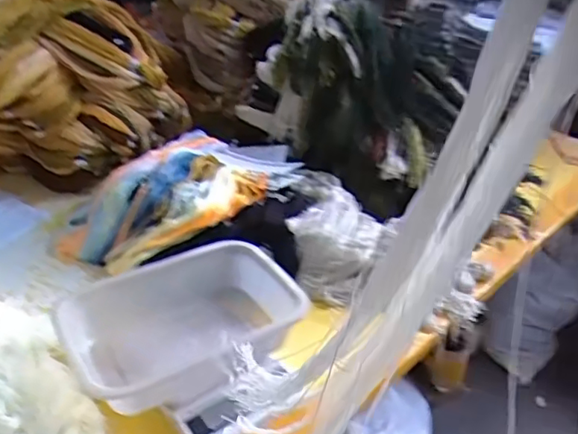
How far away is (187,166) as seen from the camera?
3.532 ft

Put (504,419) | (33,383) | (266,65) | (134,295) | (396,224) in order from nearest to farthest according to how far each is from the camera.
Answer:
(33,383), (134,295), (396,224), (266,65), (504,419)

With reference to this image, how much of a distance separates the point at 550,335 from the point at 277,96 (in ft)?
3.691

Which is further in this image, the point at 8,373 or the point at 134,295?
the point at 134,295

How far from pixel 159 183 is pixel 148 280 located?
268 mm

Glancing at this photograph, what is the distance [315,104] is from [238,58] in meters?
0.405

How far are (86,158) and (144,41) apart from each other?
30.4cm

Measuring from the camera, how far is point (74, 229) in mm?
1070

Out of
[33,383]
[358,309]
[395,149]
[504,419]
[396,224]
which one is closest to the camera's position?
[358,309]

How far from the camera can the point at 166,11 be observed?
62.63 inches

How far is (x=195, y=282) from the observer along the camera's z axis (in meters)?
0.828

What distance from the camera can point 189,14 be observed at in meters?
1.539

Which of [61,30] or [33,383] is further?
[61,30]

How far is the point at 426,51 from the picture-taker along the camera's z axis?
52.26 inches

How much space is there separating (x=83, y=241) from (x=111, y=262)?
0.299 ft

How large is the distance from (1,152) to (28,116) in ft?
0.485

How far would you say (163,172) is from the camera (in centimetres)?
105.3

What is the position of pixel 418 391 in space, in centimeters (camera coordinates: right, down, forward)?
(33.4, 44.8, 145.5)

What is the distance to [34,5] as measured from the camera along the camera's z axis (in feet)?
3.810

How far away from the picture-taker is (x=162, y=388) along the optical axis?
26.03 inches

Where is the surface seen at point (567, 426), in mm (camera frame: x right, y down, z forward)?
(779, 585, 1550)

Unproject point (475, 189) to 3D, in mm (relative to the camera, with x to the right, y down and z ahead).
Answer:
(106, -16, 322)

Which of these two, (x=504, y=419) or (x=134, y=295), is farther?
(x=504, y=419)
